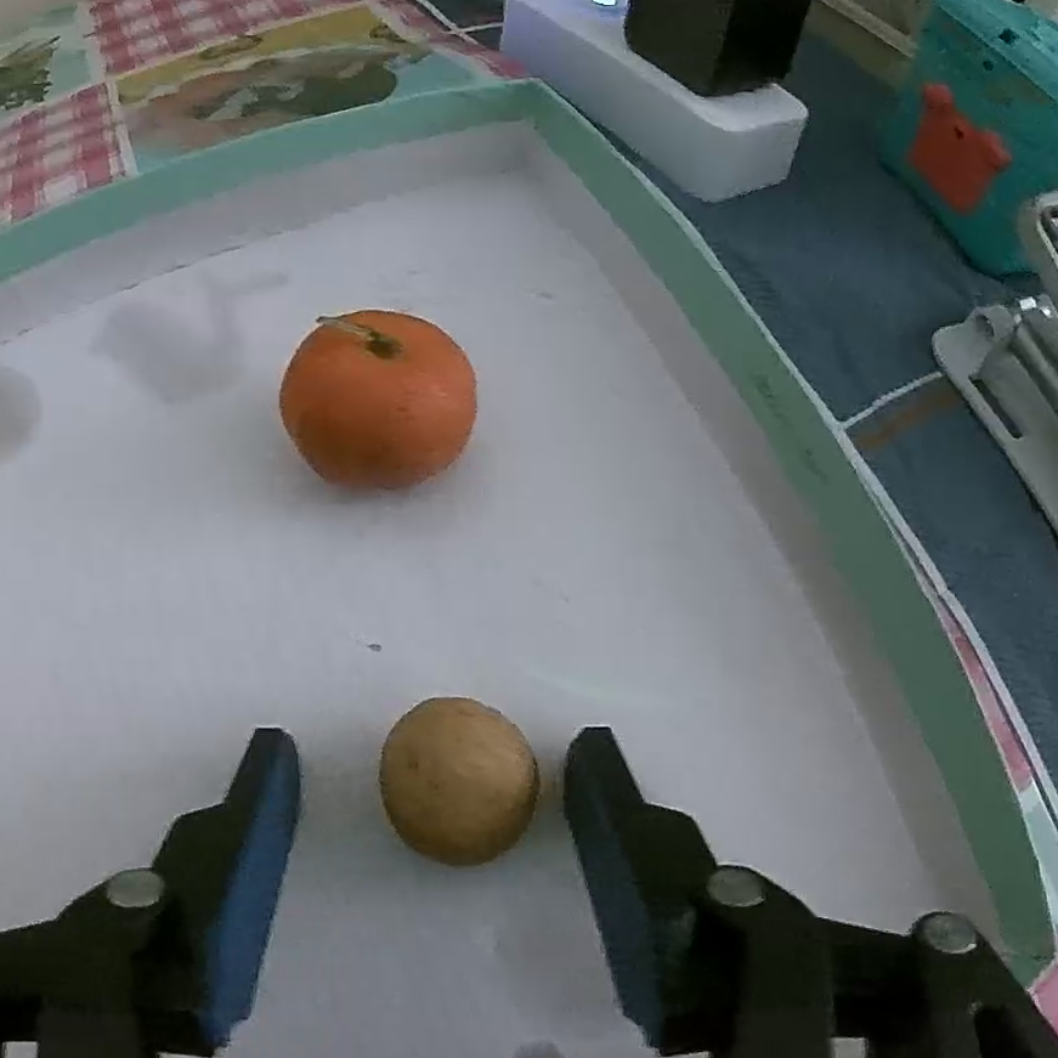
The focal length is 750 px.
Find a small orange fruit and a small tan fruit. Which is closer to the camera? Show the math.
Small orange fruit: pixel (379, 394), depth ≈ 12.7 cm
Small tan fruit: pixel (460, 773), depth ≈ 10.4 cm
Depths: 10.4 < 12.7
Closer: small tan fruit
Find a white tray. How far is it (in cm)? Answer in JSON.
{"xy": [1, 696], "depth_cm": 13.3}
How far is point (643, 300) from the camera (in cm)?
16.2
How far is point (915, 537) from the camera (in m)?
0.148
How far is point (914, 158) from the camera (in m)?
0.195
